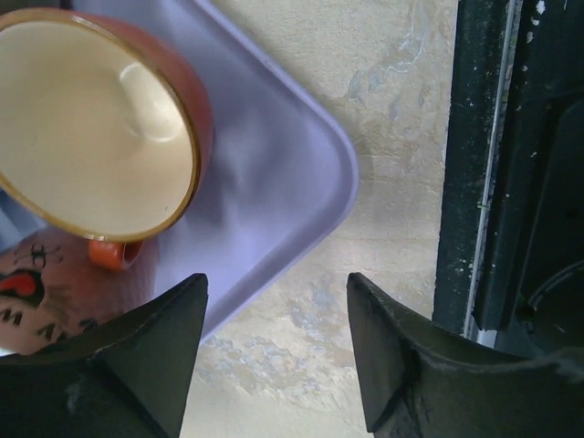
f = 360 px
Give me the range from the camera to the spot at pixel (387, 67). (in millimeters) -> 136mm
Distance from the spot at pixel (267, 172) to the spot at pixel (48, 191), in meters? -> 0.083m
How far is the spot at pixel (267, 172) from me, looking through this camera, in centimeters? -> 16.0cm
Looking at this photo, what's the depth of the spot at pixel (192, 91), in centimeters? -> 9.8cm
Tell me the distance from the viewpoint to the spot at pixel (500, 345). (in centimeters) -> 20.7cm
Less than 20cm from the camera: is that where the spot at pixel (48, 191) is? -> Yes
